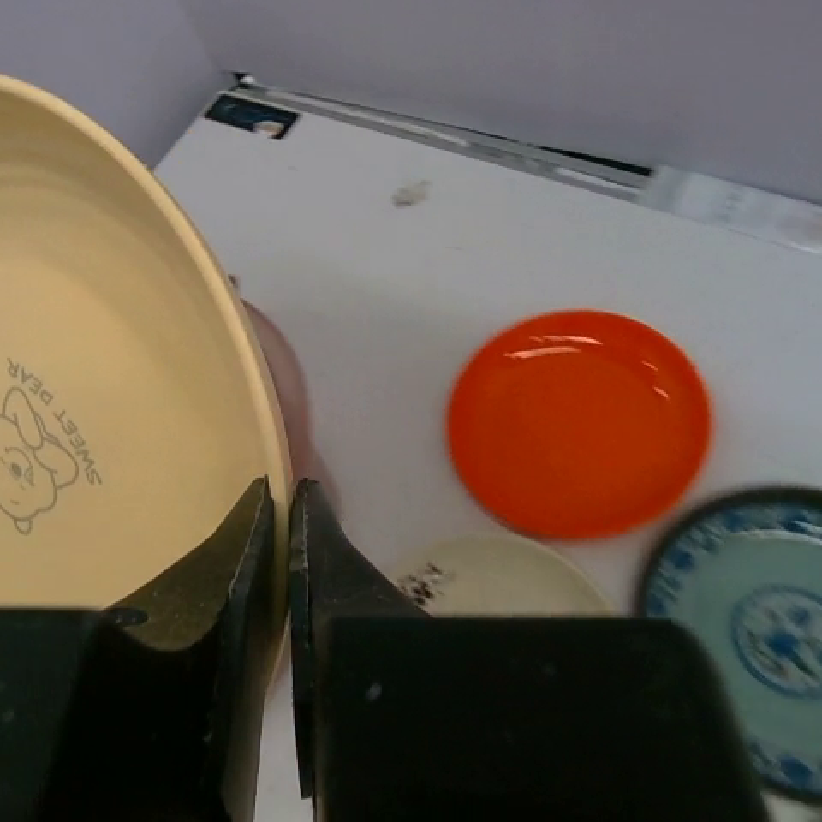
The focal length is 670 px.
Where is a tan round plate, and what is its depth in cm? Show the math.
Pixel: (488, 574)
Edge pixels: (396, 573), (581, 573)
Apparent size = 581 - 396 = 185 px
Real size ≈ 10.5 cm
Distance = focal length * real size / apparent size = 670 * 10.5 / 185 = 38.0 cm
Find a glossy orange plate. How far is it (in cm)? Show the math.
Pixel: (579, 411)
Edge pixels: (447, 423), (711, 423)
Apparent size = 711 - 447 = 264 px
Real size ≈ 14.9 cm
Distance = focal length * real size / apparent size = 670 * 14.9 / 264 = 37.8 cm
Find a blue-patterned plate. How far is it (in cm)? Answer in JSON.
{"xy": [757, 572], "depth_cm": 34.8}
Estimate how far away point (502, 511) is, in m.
0.40
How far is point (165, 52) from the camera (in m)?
0.65
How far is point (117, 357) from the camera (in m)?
0.17
